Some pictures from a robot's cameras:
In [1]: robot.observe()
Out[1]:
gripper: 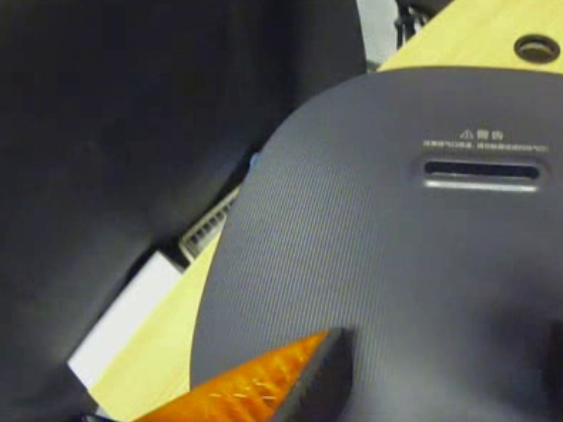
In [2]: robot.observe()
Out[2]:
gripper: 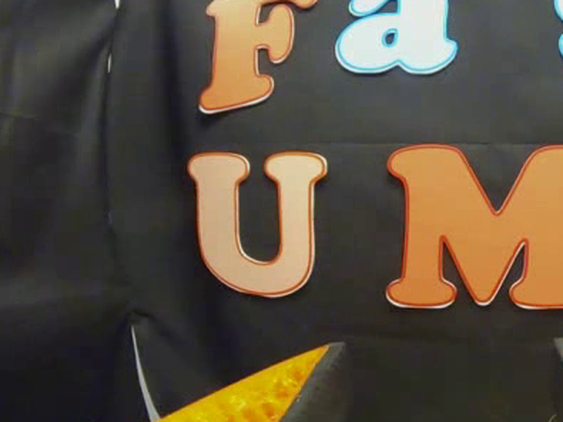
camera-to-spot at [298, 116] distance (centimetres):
80.9
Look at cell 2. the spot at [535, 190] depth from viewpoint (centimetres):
62.2
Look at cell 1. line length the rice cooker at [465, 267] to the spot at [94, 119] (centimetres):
68.6
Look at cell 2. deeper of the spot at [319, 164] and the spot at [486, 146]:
spot at [319, 164]
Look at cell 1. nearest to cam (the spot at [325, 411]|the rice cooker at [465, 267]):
spot at [325, 411]
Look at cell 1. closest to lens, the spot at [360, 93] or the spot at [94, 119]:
spot at [360, 93]
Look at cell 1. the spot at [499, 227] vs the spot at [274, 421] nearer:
spot at [274, 421]
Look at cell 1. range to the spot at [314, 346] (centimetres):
13.8
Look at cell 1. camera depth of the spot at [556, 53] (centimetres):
40.3
